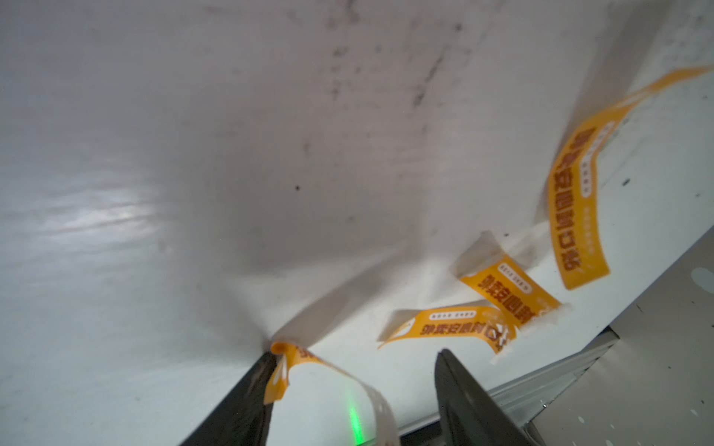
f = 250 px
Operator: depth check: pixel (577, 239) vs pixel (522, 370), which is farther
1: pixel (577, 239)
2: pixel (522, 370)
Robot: 2
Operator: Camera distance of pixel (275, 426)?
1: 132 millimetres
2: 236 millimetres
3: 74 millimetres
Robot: 1
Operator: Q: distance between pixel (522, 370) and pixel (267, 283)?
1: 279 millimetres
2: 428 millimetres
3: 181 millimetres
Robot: 1
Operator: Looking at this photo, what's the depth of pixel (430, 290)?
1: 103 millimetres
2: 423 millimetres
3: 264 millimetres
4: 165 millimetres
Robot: 1
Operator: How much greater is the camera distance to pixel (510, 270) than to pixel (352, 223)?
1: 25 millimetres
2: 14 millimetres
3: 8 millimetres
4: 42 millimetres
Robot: 4
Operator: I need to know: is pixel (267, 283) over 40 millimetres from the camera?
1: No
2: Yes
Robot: 2
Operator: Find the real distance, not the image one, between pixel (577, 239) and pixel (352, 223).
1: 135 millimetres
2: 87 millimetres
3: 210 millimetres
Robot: 2
